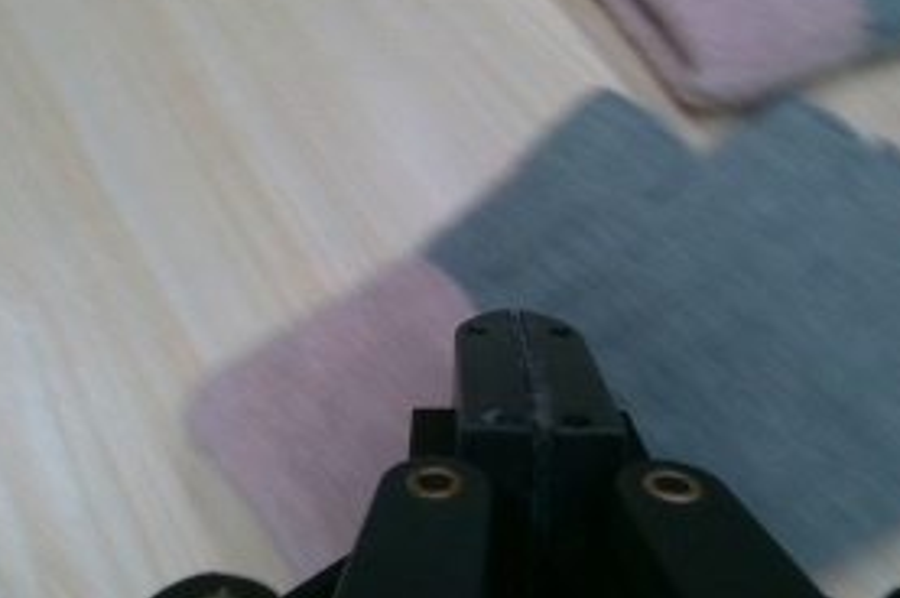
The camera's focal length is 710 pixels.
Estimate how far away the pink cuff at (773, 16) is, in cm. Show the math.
True size ≈ 5.9 cm
Edges: (615, 16), (865, 16)
Apparent size = 865 - 615 = 250 px
Distance from the camera = focal length * true size / apparent size = 710 * 5.9 / 250 = 16.8 cm
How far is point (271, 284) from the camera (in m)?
0.145
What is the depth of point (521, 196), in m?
0.157
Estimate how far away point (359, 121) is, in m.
0.162
